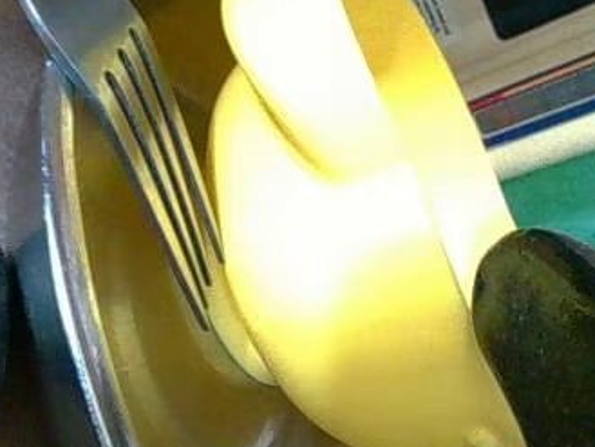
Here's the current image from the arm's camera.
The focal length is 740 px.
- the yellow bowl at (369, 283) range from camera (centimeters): 11.7
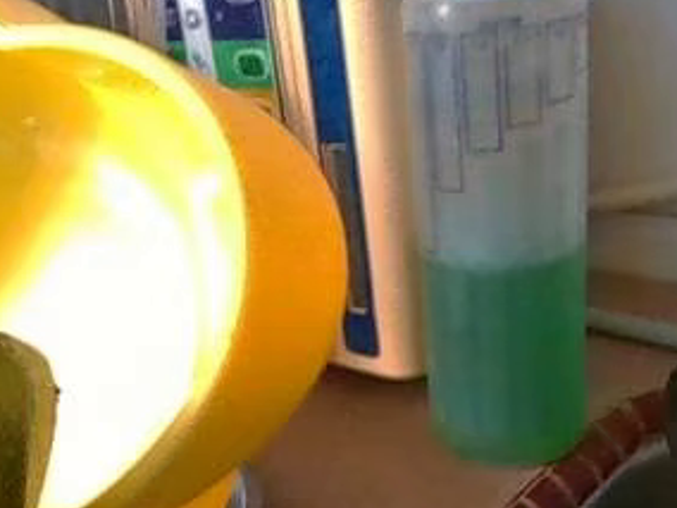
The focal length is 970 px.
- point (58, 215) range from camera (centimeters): 15.2
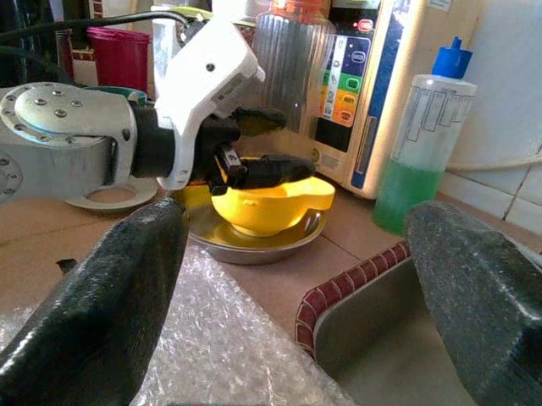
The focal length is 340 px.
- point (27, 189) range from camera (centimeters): 18.1
